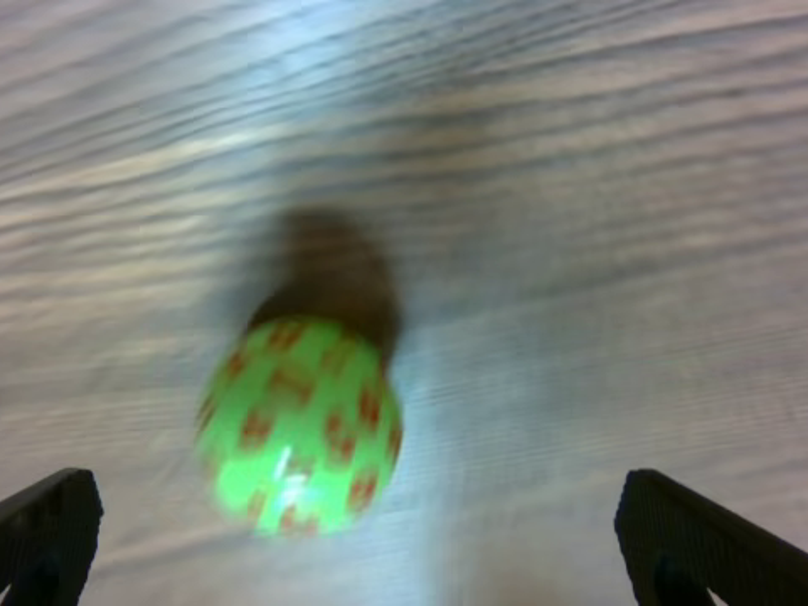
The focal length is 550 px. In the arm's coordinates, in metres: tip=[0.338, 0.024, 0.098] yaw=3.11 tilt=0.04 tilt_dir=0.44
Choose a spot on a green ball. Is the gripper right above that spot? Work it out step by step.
Green ball: at (300, 430)
Going straight down, the gripper lands at: (362, 269)
Offset right in the image: about -0.014 m
Offset up in the image: about -0.022 m
Image right, in the arm's axes = (cos(yaw), sin(yaw)) = (cos(3.11), sin(3.11)) = (-1.000, 0.032)
Image up, in the arm's axes = (-sin(yaw), cos(yaw)) = (-0.032, -1.000)
Move = offset right * image right + offset up * image up = -0.014 * (-1.000, 0.032) + (-0.022) * (-0.032, -1.000) = (0.015, 0.022) m
Goal = tip + move = (0.338, 0.024) + (0.015, 0.022) = (0.353, 0.046) m
Length of the move = sqrt(0.015^2 + 0.022^2) = 0.027 m
Lined up (within 0.02 m)? 0.027 >= 0.02, so no
